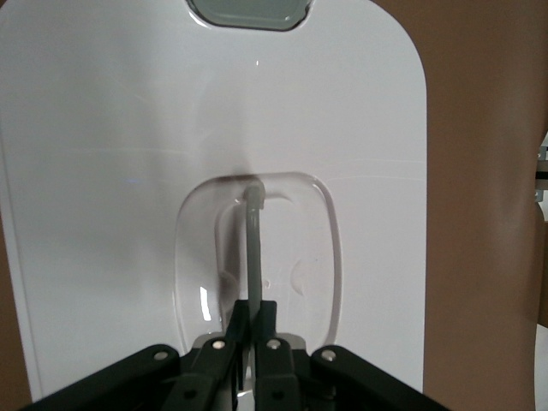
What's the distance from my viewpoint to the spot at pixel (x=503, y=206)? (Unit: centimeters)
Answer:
Roughly 44.9 cm from the viewpoint.
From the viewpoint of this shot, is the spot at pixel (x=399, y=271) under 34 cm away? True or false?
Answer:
True
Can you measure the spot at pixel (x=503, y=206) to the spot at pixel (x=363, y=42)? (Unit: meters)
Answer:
Somewhere around 0.368 m.
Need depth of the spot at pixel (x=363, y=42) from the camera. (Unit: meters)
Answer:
The spot at pixel (x=363, y=42) sits about 0.204 m away.
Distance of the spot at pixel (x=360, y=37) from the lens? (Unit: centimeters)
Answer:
Somewhere near 20.3 cm.
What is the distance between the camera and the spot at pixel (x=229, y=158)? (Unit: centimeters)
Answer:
It's 18.9 cm away.
